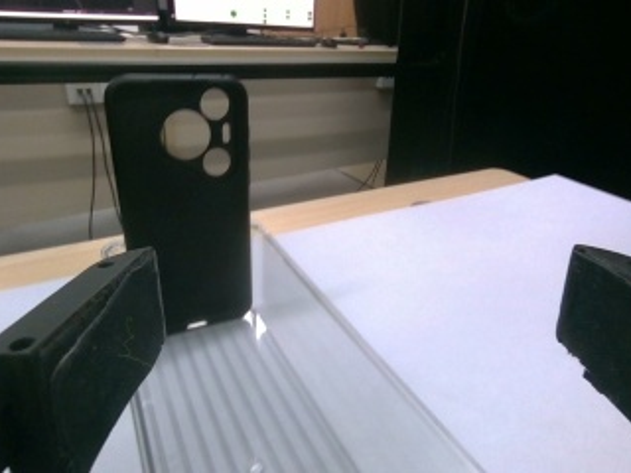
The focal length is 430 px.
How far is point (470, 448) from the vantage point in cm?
23.3

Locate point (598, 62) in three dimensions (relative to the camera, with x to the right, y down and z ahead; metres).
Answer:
(0.706, -0.436, 1.053)

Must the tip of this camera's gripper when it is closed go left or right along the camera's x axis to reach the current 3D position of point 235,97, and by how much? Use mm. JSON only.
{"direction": "left", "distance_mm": 57}

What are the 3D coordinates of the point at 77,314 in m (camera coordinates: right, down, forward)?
(-0.037, 0.012, 0.067)

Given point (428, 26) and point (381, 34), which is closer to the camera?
point (428, 26)

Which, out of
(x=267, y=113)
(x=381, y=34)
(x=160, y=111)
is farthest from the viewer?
(x=381, y=34)

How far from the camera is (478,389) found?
27.2cm

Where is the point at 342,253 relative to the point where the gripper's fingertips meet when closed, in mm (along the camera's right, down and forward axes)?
(15, 8, 296)

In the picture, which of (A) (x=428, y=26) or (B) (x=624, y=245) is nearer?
(B) (x=624, y=245)

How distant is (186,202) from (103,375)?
0.203m

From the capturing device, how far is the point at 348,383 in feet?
0.706

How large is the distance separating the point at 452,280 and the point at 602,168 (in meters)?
0.953

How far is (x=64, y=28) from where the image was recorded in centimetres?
143.7

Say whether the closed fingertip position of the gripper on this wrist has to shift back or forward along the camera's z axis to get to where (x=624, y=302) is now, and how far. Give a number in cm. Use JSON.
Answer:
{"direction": "back", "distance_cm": 3.8}

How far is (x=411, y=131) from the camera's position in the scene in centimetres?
149.8

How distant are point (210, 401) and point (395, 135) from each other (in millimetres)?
1360

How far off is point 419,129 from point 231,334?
1354 mm

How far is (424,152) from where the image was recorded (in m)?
1.575

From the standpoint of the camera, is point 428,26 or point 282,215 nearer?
point 282,215

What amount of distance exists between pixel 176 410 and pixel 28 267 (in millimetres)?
251

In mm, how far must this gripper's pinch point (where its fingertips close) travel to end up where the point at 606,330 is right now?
57

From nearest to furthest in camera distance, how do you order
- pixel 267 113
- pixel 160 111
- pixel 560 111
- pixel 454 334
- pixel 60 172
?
pixel 160 111 → pixel 454 334 → pixel 560 111 → pixel 60 172 → pixel 267 113

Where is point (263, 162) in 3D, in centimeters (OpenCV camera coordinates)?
(-20.7, -29.3, 169.8)

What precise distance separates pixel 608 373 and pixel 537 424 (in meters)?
0.205

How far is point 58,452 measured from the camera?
60 mm

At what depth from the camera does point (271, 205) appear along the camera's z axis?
2.123 metres

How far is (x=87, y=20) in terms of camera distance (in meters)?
1.471
